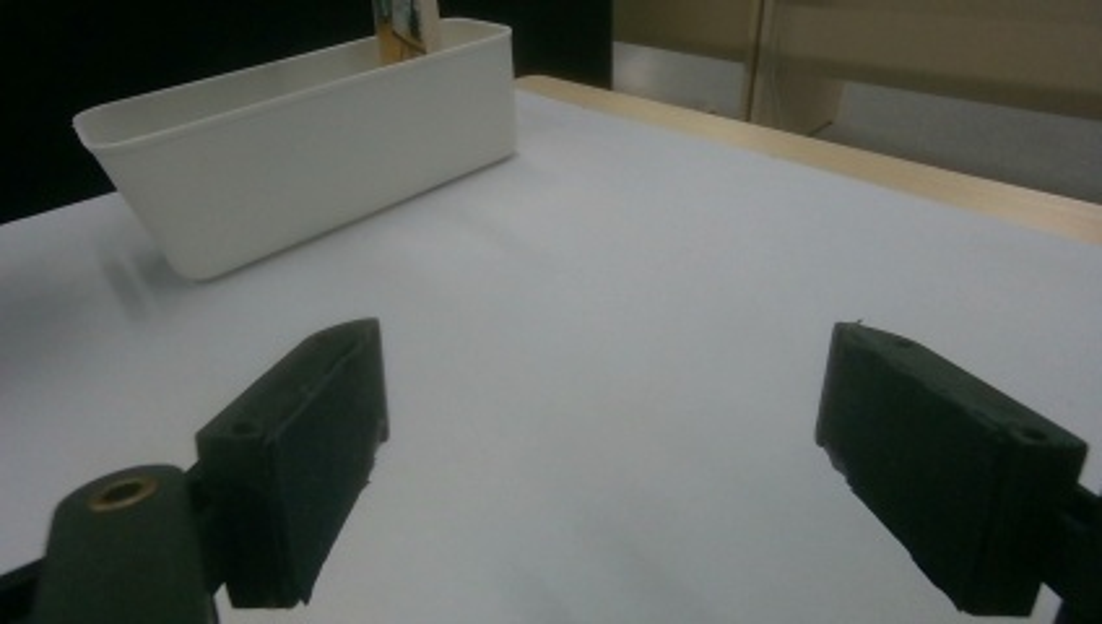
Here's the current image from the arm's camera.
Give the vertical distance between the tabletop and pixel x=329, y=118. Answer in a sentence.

Its height is 2.9 inches.

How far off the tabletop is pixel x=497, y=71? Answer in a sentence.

It's 2.8 inches up.

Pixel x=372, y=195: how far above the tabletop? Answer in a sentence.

It's 0.6 inches up.

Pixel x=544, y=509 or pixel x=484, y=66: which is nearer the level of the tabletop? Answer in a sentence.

Pixel x=544, y=509 is lower.

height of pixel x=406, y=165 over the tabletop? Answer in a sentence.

It's 1.1 inches up.

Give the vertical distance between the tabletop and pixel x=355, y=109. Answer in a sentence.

Its height is 3.0 inches.

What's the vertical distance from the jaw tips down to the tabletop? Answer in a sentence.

The drop is 4.4 inches.

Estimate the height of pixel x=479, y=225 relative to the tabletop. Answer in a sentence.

It's 0.0 inches up.

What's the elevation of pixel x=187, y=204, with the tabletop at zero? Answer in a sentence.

It's 2.0 inches up.

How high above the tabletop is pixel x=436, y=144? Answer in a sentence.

Its height is 1.4 inches.

